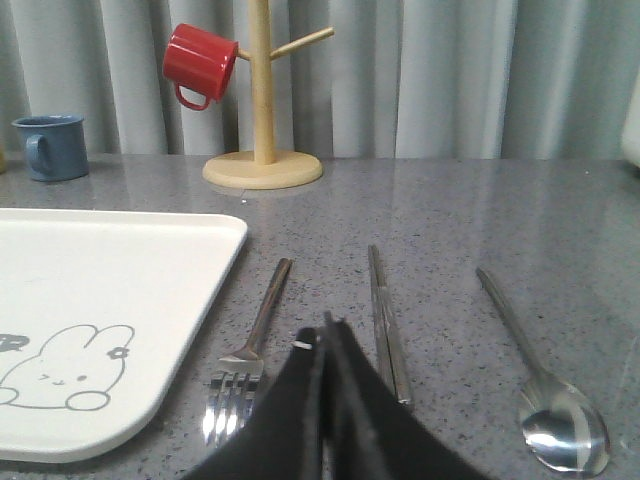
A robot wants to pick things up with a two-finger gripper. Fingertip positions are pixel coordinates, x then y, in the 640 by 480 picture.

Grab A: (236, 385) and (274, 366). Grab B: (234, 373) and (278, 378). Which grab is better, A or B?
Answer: A

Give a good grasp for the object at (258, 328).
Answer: [[230, 340], [282, 338]]

